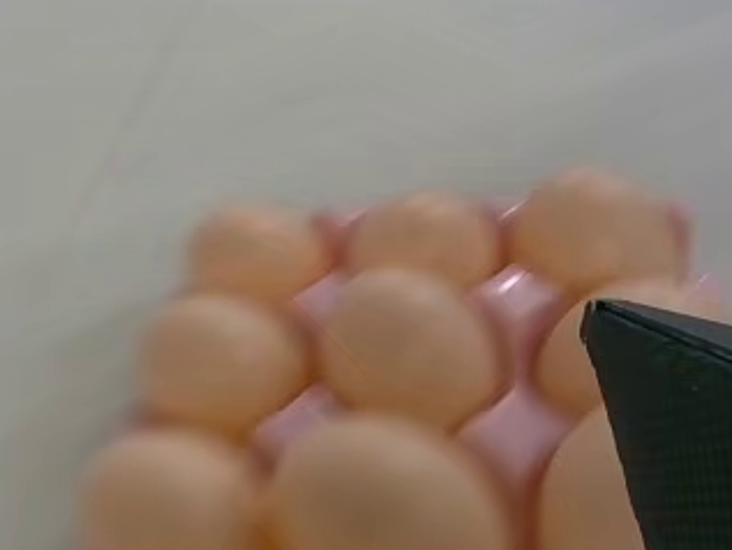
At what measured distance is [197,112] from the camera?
0.417 meters

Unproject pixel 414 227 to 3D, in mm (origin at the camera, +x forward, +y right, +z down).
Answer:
(260, 13, -13)

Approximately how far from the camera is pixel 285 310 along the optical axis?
0.827 feet

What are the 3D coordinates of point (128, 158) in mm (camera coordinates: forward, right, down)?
(392, -105, -52)

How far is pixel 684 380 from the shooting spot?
8.8 centimetres

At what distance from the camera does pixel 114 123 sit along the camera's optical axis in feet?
1.379

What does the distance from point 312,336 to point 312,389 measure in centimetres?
1.6

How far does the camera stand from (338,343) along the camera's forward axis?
0.740 feet

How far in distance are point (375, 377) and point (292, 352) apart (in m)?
0.026

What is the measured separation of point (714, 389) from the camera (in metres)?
0.083

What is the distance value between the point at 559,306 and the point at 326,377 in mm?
60

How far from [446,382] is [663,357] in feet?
0.400

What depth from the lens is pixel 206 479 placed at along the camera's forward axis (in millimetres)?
191

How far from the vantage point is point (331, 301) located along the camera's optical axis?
246mm

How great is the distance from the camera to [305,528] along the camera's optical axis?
18.1 centimetres

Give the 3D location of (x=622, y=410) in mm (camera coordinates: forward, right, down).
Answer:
(102, 27, 14)
